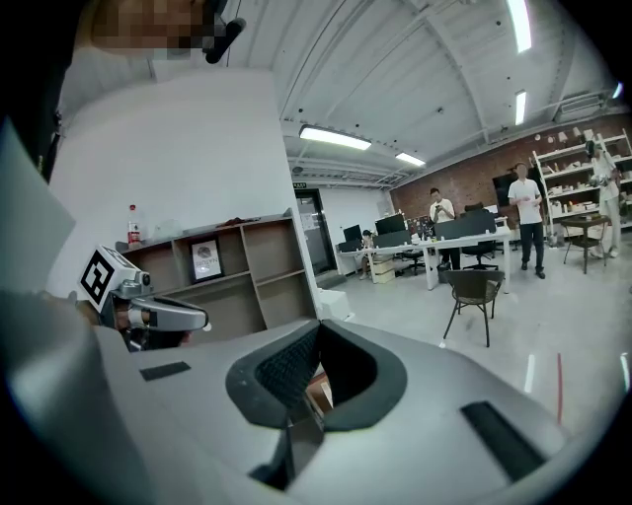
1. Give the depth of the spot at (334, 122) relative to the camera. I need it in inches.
76.5 in.
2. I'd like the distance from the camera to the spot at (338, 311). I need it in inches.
56.8 in.
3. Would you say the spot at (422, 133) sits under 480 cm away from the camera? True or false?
True.
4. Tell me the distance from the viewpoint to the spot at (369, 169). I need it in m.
3.710 m.
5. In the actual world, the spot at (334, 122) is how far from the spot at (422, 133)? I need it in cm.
203.6 cm.
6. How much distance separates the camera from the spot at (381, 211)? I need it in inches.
202.9 in.
